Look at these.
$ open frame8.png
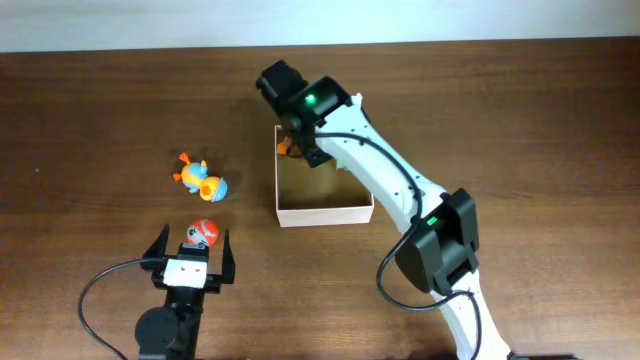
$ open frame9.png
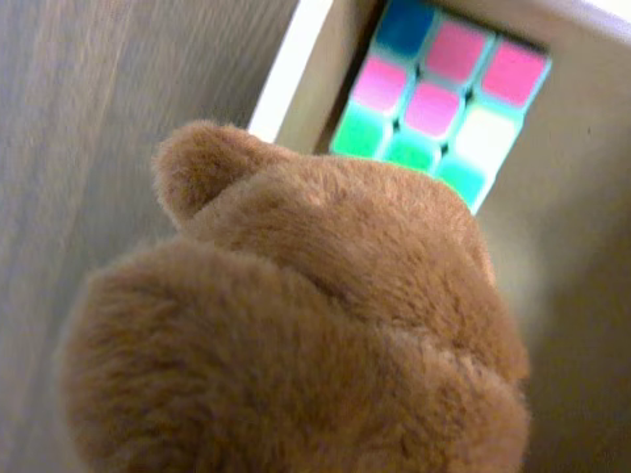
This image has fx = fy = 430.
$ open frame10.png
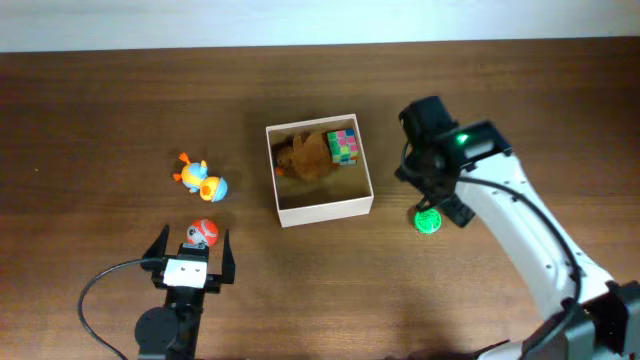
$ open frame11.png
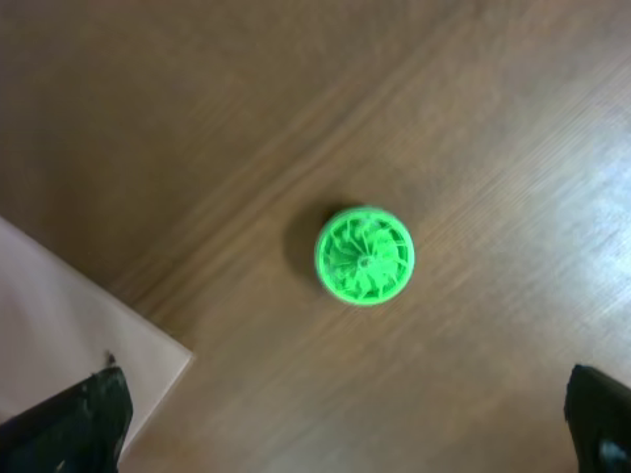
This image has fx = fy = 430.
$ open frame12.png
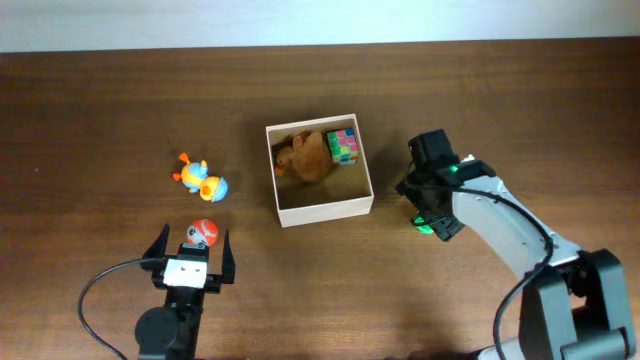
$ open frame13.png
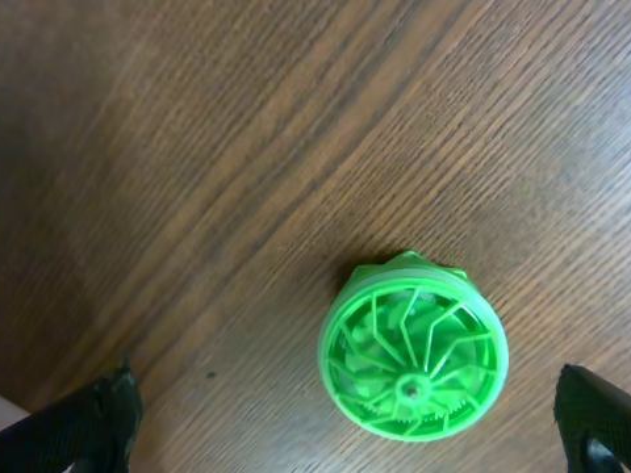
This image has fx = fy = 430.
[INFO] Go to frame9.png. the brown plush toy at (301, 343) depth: 6 cm.
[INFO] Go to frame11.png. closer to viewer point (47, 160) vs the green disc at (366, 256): The green disc at (366, 256).
